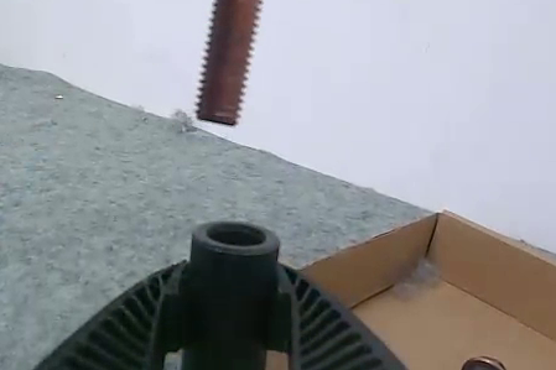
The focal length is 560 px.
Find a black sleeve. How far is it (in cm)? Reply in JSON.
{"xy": [228, 312], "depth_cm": 11.4}
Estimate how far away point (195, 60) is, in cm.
56.6
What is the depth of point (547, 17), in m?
0.399
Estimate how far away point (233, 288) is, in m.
0.113
